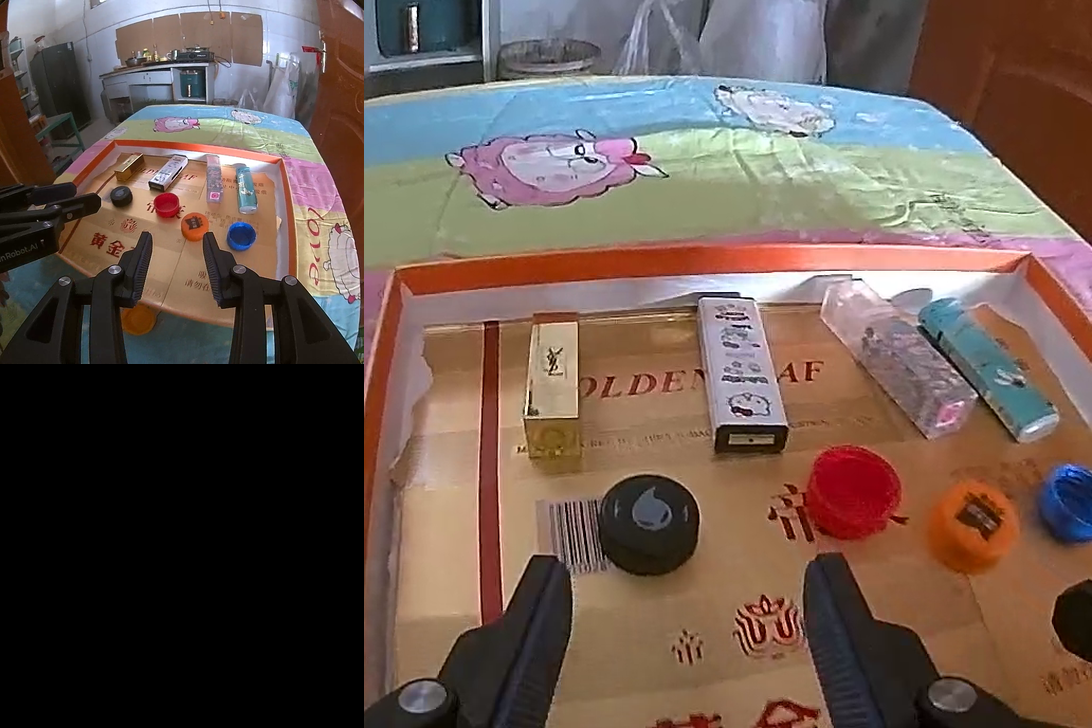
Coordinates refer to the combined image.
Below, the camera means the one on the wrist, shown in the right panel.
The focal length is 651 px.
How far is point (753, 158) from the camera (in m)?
0.402
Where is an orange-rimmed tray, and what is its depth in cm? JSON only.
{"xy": [382, 405], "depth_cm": 20.1}
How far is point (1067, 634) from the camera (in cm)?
12.7
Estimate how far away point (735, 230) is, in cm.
33.5
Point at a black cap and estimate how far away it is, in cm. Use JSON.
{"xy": [652, 524], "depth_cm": 18.4}
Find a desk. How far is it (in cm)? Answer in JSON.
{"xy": [594, 172], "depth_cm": 36.9}
